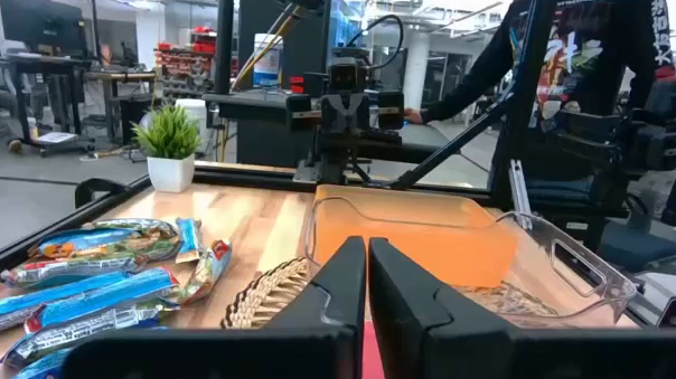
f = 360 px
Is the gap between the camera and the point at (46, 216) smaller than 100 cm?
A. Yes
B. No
B
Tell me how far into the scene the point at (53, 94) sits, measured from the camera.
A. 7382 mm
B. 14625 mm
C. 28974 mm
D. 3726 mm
D
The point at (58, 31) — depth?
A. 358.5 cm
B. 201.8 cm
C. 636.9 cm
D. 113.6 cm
A
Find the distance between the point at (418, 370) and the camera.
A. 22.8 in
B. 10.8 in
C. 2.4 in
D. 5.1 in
C
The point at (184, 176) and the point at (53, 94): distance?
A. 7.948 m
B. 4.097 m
B
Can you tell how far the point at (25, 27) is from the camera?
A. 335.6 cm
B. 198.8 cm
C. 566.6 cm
A
